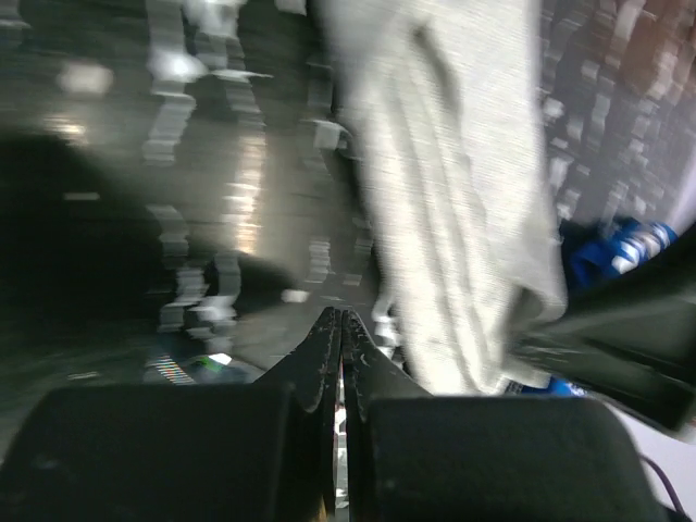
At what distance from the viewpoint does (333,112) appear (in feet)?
0.458

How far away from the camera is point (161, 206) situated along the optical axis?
11.2 centimetres

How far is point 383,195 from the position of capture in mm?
161

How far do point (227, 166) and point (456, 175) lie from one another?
0.096 m

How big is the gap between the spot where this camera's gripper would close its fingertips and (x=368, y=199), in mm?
48

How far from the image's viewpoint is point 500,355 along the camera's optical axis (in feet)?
0.758

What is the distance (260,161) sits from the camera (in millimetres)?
127

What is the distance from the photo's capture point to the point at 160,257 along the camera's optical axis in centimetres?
11.6

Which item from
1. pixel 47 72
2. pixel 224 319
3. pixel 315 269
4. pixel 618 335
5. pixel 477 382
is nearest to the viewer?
pixel 47 72

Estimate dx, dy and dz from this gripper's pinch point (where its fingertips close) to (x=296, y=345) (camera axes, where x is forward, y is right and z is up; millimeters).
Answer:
(14, -19, -12)

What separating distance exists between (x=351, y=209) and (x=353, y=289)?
35 millimetres

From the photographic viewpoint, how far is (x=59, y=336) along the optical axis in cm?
10.5

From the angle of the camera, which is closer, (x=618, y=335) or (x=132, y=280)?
(x=132, y=280)

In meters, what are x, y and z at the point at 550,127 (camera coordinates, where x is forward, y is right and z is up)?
(0.247, 0.118, 0.081)

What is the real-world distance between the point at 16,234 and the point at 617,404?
238 mm

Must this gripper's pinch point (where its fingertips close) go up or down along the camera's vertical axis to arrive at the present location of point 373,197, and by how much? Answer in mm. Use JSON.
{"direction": "up", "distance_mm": 45}

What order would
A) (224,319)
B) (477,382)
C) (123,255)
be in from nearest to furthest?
(123,255) → (224,319) → (477,382)

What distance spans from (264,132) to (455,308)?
0.411 feet

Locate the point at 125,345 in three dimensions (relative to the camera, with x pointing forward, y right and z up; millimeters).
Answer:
(118, -63, -22)

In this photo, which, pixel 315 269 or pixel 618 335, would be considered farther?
pixel 618 335

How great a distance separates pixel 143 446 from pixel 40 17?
0.094 metres

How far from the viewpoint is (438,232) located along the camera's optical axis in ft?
0.601

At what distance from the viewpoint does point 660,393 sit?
0.629 ft

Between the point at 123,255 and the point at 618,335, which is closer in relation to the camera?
the point at 123,255

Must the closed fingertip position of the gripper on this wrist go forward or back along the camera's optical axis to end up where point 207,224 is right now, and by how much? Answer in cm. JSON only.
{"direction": "back", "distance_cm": 2.7}

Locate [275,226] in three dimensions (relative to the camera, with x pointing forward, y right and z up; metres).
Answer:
(0.139, -0.024, 0.013)

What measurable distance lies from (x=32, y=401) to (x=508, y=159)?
194mm
